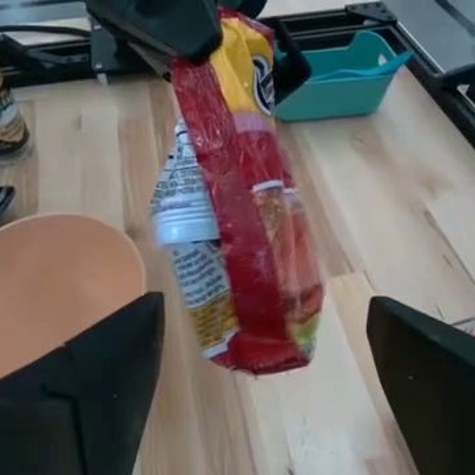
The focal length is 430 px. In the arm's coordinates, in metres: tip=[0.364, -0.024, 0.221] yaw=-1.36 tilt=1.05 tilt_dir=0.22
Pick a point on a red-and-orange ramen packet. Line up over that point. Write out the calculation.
Red-and-orange ramen packet: pixel (223, 87)
Going straight down, the gripper lands at: (269, 311)
Offset right in the image ≈ -0.011 m
Offset up in the image ≈ 0.053 m
Image right, in the arm's axes = (cos(yaw), sin(yaw)) = (cos(-1.36), sin(-1.36)) = (0.209, -0.978)
Image up, in the arm's axes = (-sin(yaw), cos(yaw)) = (0.978, 0.209)
Move = offset right · image right + offset up · image up = -0.011 · (0.209, -0.978) + 0.053 · (0.978, 0.209) = (0.050, 0.022) m
Goal = tip + move = (0.364, -0.024) + (0.050, 0.022) = (0.414, -0.002) m
Length of the move = √(0.050² + 0.022²) = 0.055 m
Lined up before the move (within 0.02 m)? 0.055 ≥ 0.02, so no
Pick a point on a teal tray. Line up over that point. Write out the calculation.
Teal tray: pixel (343, 90)
Going straight down, the gripper lands at: (269, 311)
Offset right in the image ≈ 0.117 m
Offset up in the image ≈ 0.389 m
Image right, in the arm's axes = (cos(yaw), sin(yaw)) = (cos(-1.36), sin(-1.36)) = (0.209, -0.978)
Image up, in the arm's axes = (-sin(yaw), cos(yaw)) = (0.978, 0.209)
Move = offset right · image right + offset up · image up = 0.117 · (0.209, -0.978) + 0.389 · (0.978, 0.209) = (0.405, -0.033) m
Goal = tip + move = (0.364, -0.024) + (0.405, -0.033) = (0.769, -0.057) m
Length of the move = √(0.405² + (-0.033)²) = 0.406 m
Lined up before the move (within 0.02 m)? 0.406 ≥ 0.02, so no
